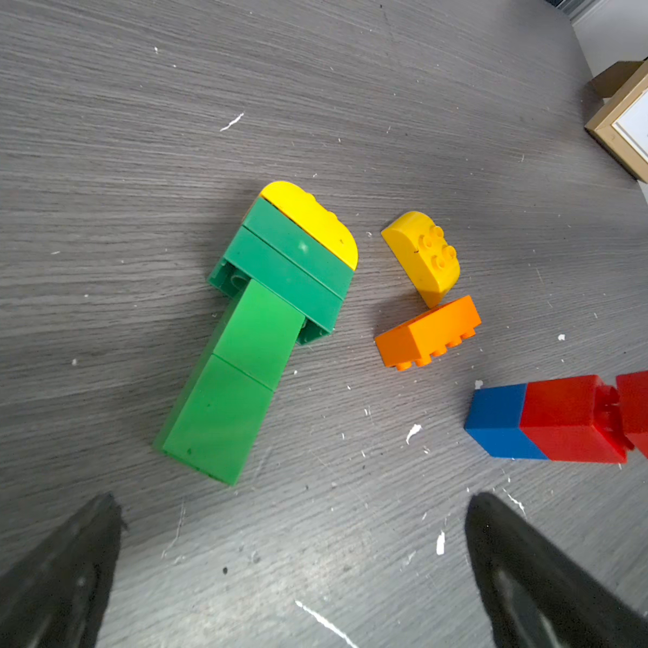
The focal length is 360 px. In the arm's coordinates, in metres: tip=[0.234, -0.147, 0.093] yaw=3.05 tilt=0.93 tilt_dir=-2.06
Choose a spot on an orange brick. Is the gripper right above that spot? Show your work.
Orange brick: pixel (423, 338)
Going straight down, the gripper lands at: (205, 494)
Error right in the image ≈ 0.110 m
Error up in the image ≈ 0.072 m
Image right, in the arm's axes = (cos(yaw), sin(yaw)) = (cos(3.05), sin(3.05)) = (-0.996, 0.091)
Image up, in the arm's axes = (-sin(yaw), cos(yaw)) = (-0.091, -0.996)
Move = error right × image right + error up × image up = 0.110 × (-0.996, 0.091) + 0.072 × (-0.091, -0.996) = (-0.116, -0.062) m
Goal = tip + move = (0.234, -0.147) + (-0.116, -0.062) = (0.118, -0.209) m
Length of the move = √((-0.116)² + (-0.062)²) = 0.132 m
Lined up (within 0.02 m)? 0.132 ≥ 0.02, so no
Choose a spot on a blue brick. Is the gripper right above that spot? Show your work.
Blue brick: pixel (495, 414)
Going straight down, the gripper lands at: (205, 494)
Error right in the image ≈ 0.179 m
Error up in the image ≈ 0.038 m
Image right, in the arm's axes = (cos(yaw), sin(yaw)) = (cos(3.05), sin(3.05)) = (-0.996, 0.091)
Image up, in the arm's axes = (-sin(yaw), cos(yaw)) = (-0.091, -0.996)
Move = error right × image right + error up × image up = 0.179 × (-0.996, 0.091) + 0.038 × (-0.091, -0.996) = (-0.182, -0.022) m
Goal = tip + move = (0.234, -0.147) + (-0.182, -0.022) = (0.052, -0.169) m
Length of the move = √((-0.182)² + (-0.022)²) = 0.183 m
Lined up (within 0.02 m)? 0.183 ≥ 0.02, so no
